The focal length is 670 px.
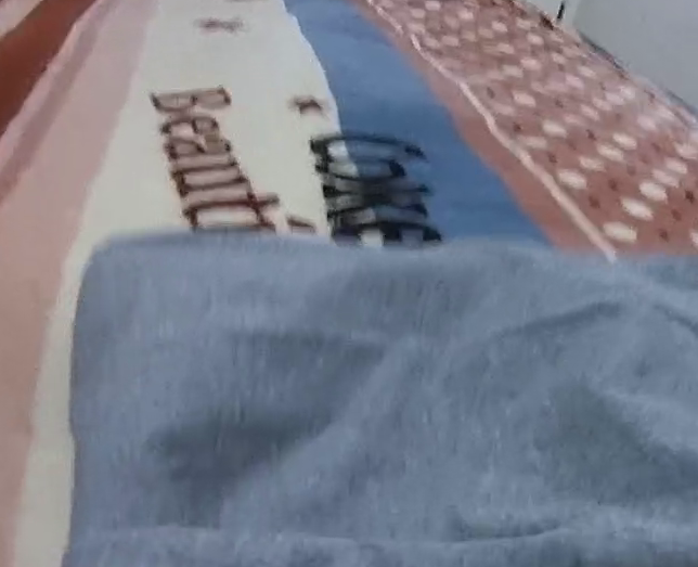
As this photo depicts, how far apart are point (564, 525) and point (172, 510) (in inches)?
3.42

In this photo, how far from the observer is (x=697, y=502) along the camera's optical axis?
0.139 m

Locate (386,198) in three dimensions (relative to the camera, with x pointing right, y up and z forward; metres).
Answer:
(0.018, 0.043, 0.333)

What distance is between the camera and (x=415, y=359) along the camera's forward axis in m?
0.176

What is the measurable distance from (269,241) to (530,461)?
11.2cm

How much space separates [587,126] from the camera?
0.483 metres

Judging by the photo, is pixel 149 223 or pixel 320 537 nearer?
pixel 320 537

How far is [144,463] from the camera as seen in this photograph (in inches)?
5.72

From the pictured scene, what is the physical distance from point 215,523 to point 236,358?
1.66 inches

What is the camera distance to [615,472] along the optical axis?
14.8 cm

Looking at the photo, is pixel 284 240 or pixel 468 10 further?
pixel 468 10

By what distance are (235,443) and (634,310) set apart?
12.5 cm

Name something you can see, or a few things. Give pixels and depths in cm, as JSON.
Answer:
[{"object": "bed", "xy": [584, 125], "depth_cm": 48.7}, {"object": "pants", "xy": [498, 482], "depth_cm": 14.6}]

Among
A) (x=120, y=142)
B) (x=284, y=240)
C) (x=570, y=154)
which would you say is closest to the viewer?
(x=284, y=240)

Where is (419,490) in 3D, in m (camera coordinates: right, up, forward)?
(0.016, -0.047, 0.145)

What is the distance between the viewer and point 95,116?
39.9 centimetres

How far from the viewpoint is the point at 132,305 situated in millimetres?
186

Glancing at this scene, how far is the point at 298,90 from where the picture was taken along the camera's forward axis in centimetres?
45.6
